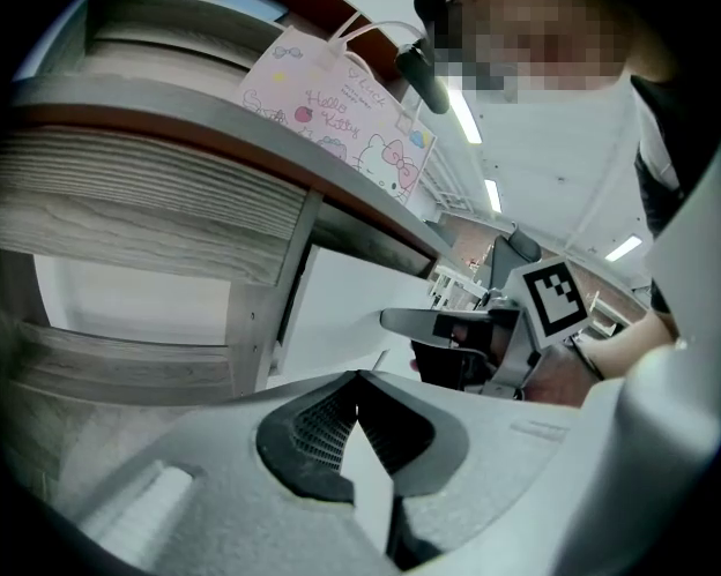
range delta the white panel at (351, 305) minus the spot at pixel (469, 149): -75.2 inches
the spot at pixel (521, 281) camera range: 4.0 inches
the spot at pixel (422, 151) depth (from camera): 11.8 inches
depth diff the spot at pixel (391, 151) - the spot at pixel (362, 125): 1.8 inches
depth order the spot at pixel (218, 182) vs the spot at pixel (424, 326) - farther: the spot at pixel (424, 326)
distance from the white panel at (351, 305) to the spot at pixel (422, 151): 14.3 inches
